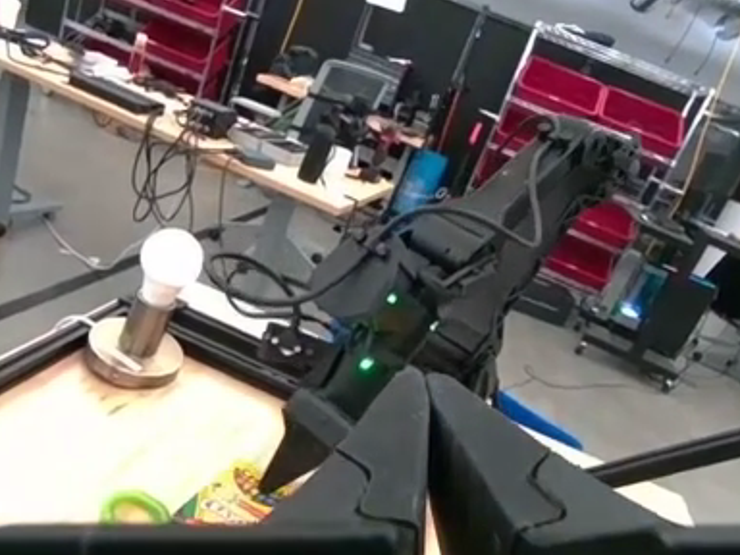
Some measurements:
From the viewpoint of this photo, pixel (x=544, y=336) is three hundred eighty-two centimetres away.
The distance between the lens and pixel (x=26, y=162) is three hundred forty-five centimetres.
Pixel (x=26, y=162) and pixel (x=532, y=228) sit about three hundred fifty-seven centimetres from each other.
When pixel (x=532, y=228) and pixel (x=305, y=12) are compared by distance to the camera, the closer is pixel (x=532, y=228).
